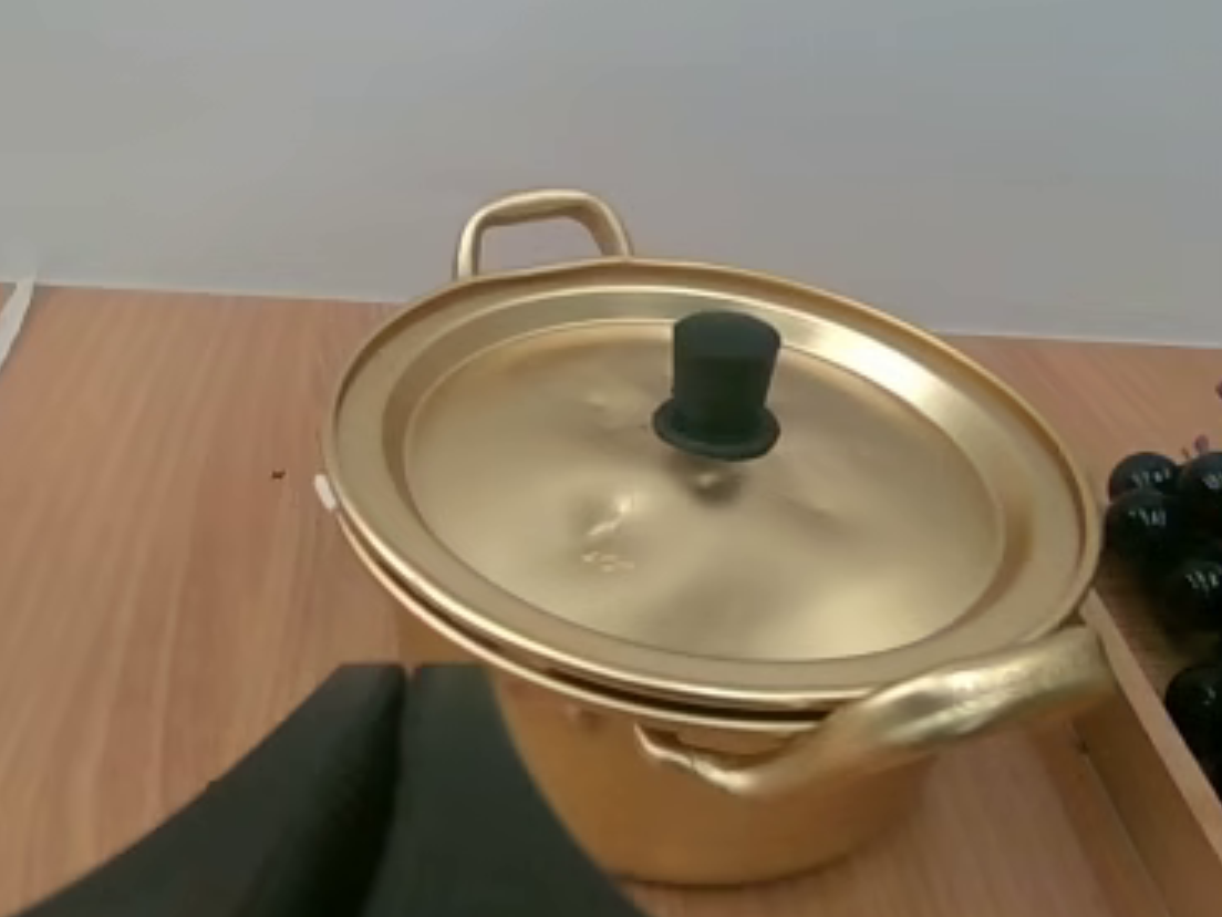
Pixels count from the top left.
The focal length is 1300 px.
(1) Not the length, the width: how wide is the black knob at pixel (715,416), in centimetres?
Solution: Around 2.1 centimetres
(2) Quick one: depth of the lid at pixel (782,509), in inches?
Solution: Around 10.7 inches
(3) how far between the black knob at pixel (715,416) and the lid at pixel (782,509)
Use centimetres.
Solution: Around 2.5 centimetres
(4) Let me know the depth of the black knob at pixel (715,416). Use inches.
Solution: Around 11.1 inches
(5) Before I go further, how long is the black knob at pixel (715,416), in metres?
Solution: Around 0.031 metres
